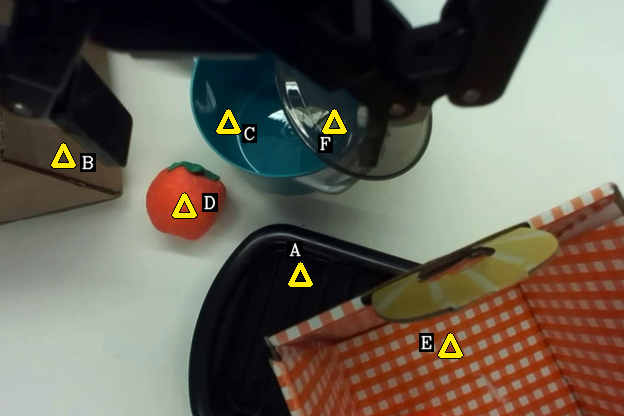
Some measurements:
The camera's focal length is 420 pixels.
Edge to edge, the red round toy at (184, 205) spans 5.1 cm.
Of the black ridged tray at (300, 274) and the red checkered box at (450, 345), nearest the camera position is the red checkered box.
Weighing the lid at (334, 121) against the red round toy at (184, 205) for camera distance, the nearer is the lid.
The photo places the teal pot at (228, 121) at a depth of 31.6 cm.
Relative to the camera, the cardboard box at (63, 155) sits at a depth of 25.9 cm.
